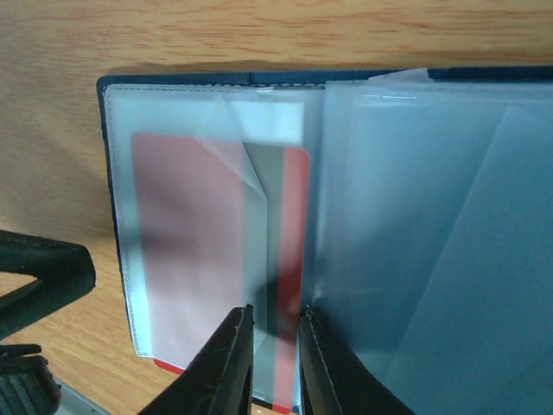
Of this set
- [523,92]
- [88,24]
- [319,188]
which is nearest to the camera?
[523,92]

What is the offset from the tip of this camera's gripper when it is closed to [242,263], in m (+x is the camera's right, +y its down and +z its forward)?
(-0.010, -0.017, 0.004)

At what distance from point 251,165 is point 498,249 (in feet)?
0.20

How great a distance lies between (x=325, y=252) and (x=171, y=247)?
0.167ft

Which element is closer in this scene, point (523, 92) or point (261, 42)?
point (523, 92)

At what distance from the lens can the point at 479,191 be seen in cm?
7.0

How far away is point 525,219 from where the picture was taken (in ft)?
0.22

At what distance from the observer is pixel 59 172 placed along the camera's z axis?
0.450 ft

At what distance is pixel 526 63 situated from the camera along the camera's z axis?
63 millimetres

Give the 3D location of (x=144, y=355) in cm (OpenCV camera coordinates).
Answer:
(-5.1, 5.9, 13.2)

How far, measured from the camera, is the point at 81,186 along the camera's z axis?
13.3 cm

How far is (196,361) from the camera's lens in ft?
0.21

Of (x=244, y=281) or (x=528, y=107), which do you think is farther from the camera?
(x=244, y=281)

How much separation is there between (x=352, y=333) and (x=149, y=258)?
0.07 m

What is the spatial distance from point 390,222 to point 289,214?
25mm

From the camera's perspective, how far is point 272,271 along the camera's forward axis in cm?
9.5

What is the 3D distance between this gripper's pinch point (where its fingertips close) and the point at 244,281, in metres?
0.02

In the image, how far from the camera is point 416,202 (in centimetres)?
7.5

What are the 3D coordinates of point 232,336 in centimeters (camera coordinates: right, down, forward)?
(-0.9, 2.9, 7.5)

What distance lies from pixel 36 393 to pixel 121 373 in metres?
0.10

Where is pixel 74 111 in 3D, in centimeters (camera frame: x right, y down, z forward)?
(-7.3, -3.4, 12.3)

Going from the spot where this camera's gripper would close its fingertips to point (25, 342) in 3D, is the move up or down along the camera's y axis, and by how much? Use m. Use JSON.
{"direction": "down", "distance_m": 0.045}

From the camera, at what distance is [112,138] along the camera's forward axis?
0.11 meters

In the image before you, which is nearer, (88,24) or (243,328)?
(243,328)

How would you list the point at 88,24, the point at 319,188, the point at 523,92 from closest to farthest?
the point at 523,92
the point at 319,188
the point at 88,24

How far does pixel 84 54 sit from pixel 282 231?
0.301 feet

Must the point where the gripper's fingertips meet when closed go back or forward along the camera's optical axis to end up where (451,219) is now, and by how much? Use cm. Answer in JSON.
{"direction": "back", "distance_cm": 2.2}
